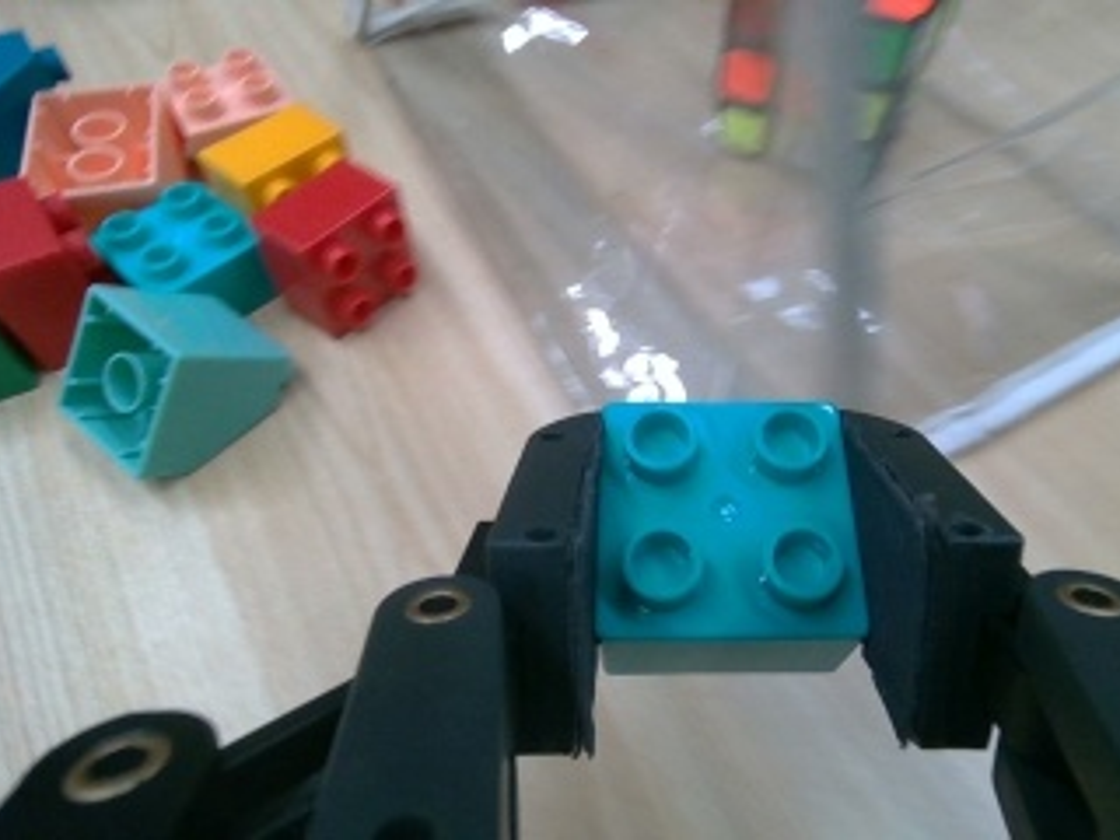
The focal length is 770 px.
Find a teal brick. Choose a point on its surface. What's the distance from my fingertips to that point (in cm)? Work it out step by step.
Where the fingertips would meet: pixel (717, 465), depth ≈ 11.2 cm
Teal brick: pixel (729, 526), depth ≈ 9.2 cm
Ahead = object depth - fingertip depth = 9.2 - 11.2 = -2.0 cm
Right of the fingertips ≈ 0.0 cm
Down from the fingertips ≈ 0.6 cm
Straight-line distance = √(ahead² + right² + down²) = √((-2.0)² + 0.0² + 0.6²) = 2.1 cm
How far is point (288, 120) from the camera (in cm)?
20.2
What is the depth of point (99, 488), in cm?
17.3
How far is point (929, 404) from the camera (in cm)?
20.4
